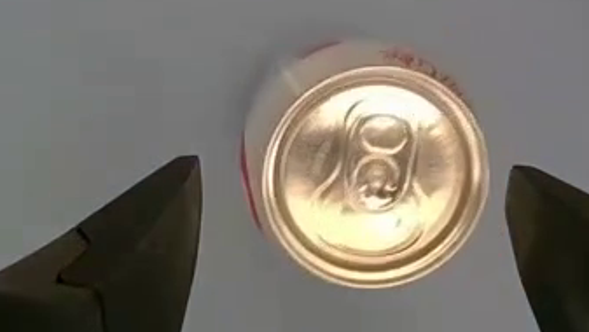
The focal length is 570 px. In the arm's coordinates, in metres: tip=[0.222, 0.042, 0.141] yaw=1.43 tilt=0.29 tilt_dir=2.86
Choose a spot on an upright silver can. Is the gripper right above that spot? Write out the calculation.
Upright silver can: at (359, 163)
Where the gripper would land: (351, 169)
Error right in the picture: about 0.002 m
Error up in the picture: about 0.001 m
Picture right, in the arm's axes = (cos(yaw), sin(yaw)) = (cos(1.43), sin(1.43)) = (0.140, 0.990)
Picture up, in the arm's axes = (-sin(yaw), cos(yaw)) = (-0.990, 0.140)
Move = error right * picture right + error up * picture up = 0.002 * (0.140, 0.990) + 0.001 * (-0.990, 0.140) = (-0.001, 0.002) m
New position = tip + move = (0.222, 0.042) + (-0.001, 0.002) = (0.221, 0.044) m
Length of the move = sqrt((-0.001)^2 + 0.002^2) = 0.002 m
Lined up (within 0.02 m)? 0.002 < 0.02, so yes
